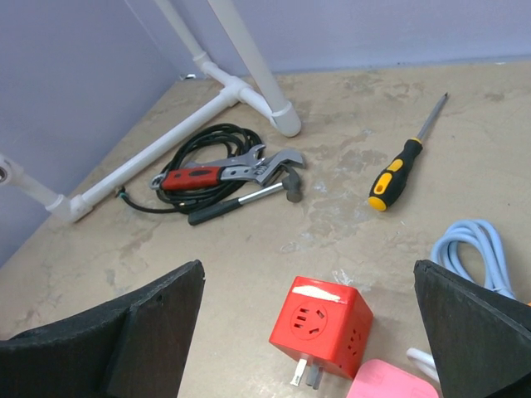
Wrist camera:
If you ran np.flipud on the photo, which side would the pink block at [381, 381] appear on, left or right?
Options: right | left
right
If this image is rotated 90 degrees counterclockwise, would the pink block at [381, 381] end up below or above the gripper?
Options: above | below
above
